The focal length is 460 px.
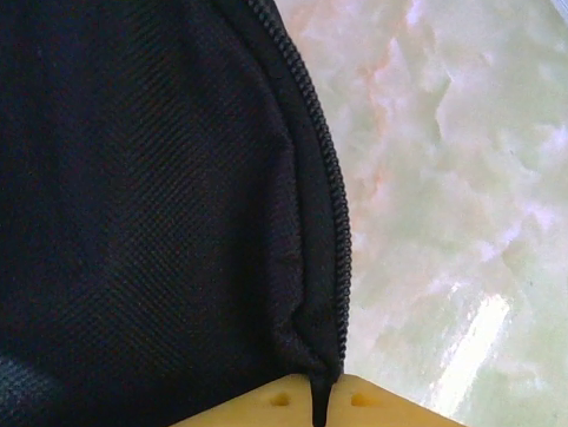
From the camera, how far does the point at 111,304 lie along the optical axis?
118mm

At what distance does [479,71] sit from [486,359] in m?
0.115

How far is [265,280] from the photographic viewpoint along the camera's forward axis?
4.57 inches

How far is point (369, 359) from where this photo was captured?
0.155 metres

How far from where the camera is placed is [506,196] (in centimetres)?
17.6

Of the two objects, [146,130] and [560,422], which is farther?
[560,422]

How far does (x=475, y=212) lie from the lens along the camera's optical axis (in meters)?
0.173

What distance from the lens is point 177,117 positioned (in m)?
0.124

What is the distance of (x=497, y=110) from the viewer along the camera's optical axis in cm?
18.5

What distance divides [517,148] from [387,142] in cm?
5.6

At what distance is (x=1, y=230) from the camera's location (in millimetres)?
124

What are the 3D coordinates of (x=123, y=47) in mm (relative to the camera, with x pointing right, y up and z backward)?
(-42, 43, -125)

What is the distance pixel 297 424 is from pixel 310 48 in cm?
14.4

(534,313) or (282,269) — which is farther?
(534,313)

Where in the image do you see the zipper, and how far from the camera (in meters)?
(327, 198), 0.109 meters

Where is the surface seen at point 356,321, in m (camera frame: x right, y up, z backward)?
(0.025, -0.037, -0.157)

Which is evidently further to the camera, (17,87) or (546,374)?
(546,374)

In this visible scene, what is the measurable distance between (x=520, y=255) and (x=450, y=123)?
2.28 inches
